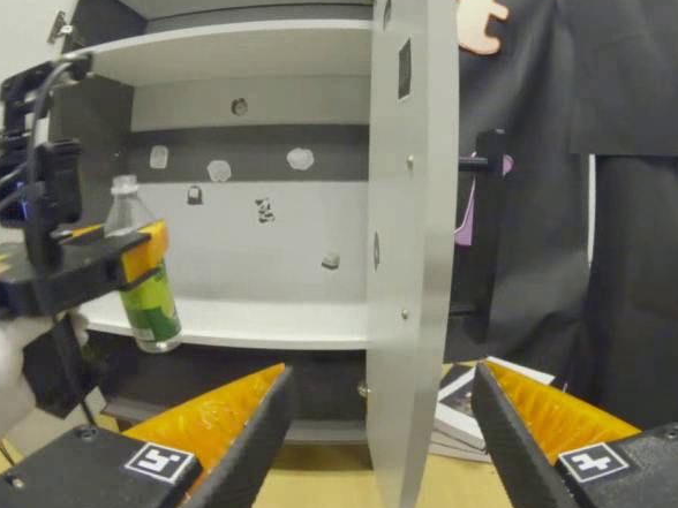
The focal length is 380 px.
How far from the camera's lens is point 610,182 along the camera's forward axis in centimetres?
79.6

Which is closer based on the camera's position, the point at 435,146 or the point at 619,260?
the point at 435,146

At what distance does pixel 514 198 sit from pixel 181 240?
87.5 centimetres

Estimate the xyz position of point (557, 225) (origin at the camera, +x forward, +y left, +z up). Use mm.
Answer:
(974, -658, 90)

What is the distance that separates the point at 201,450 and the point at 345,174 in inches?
24.72

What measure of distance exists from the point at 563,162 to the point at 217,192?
0.954m

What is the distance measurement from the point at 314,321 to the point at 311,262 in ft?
0.655

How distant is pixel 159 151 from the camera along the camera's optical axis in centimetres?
64.7

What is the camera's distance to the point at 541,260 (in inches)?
39.59

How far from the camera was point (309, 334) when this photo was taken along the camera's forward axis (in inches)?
19.33

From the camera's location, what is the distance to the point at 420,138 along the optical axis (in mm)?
176

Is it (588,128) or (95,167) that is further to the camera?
(588,128)

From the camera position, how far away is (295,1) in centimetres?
56.1

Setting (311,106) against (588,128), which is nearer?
(311,106)

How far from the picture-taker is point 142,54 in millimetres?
422

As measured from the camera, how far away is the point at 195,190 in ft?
2.203

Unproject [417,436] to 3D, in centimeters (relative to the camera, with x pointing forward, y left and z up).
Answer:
(22.2, -5.0, -14.3)
